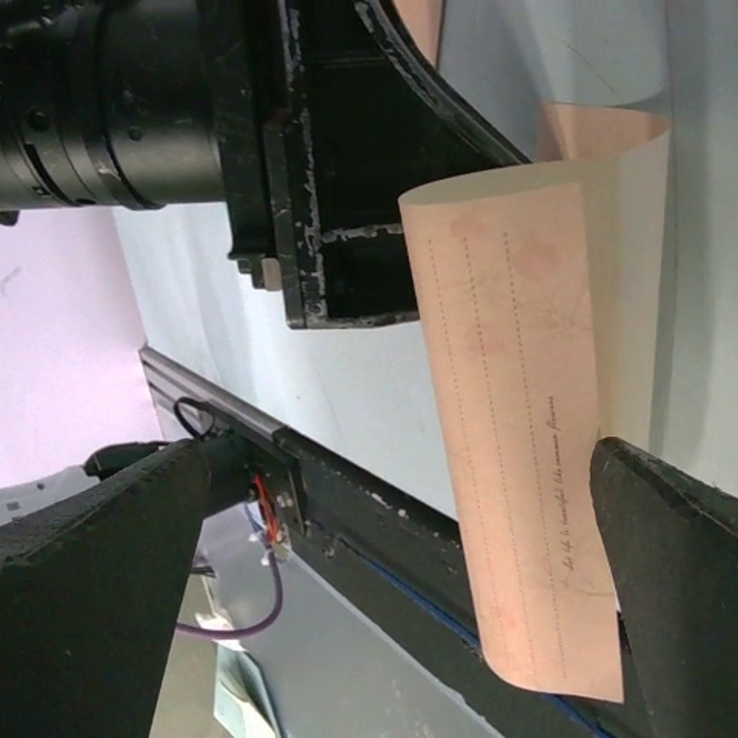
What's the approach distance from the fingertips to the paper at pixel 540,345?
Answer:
about 0.4 inches
